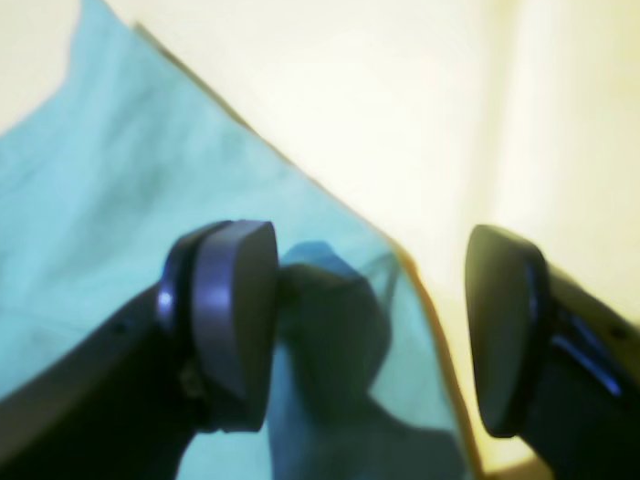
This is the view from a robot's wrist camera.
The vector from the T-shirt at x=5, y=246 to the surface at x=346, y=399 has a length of one hundred twenty-nine millimetres.
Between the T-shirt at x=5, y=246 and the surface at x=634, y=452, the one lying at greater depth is the T-shirt at x=5, y=246.
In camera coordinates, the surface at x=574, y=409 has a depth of seventy-three millimetres.
